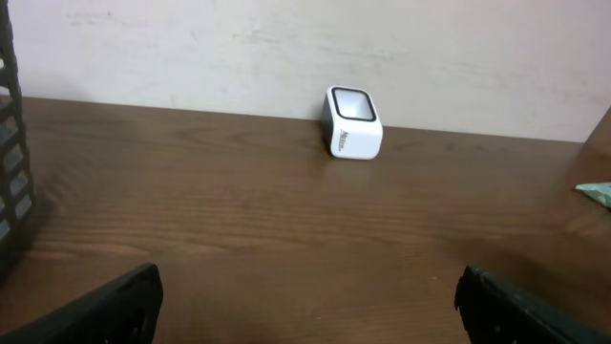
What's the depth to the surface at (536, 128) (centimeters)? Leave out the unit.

79.8

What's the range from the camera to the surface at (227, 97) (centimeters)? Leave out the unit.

57.6

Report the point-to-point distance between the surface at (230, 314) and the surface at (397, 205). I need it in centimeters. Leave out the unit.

27.6

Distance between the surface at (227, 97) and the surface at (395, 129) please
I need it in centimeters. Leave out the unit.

36.9

